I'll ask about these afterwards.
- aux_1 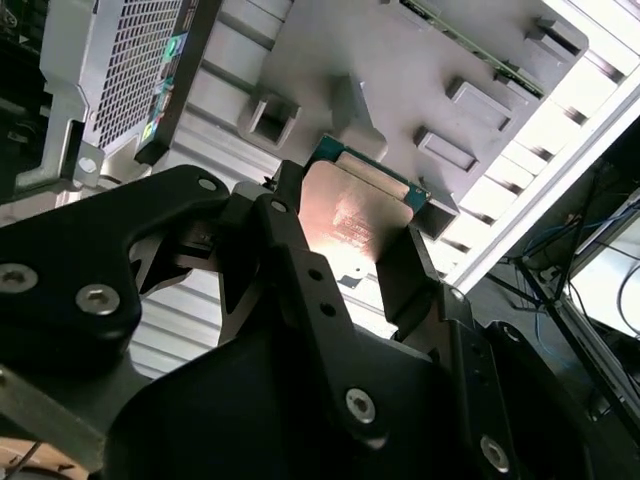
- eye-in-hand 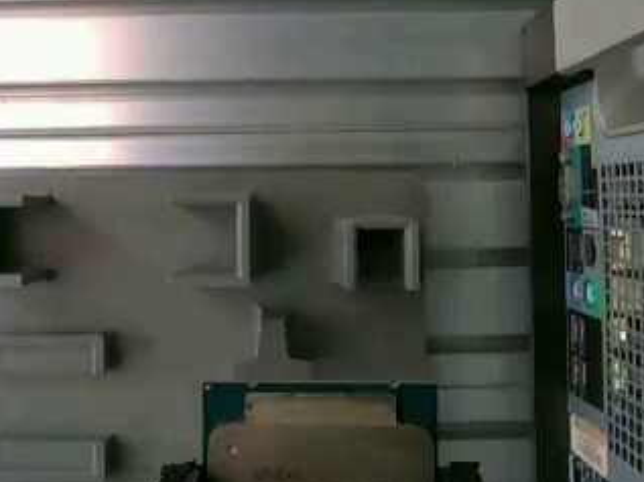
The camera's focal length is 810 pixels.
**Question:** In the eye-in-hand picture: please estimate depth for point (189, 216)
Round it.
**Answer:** 37 cm

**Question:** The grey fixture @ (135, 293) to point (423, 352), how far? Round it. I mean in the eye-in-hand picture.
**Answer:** 13 cm

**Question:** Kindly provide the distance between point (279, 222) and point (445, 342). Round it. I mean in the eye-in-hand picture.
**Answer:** 9 cm

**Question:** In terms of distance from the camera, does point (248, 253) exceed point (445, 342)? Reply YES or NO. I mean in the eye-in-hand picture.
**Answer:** NO

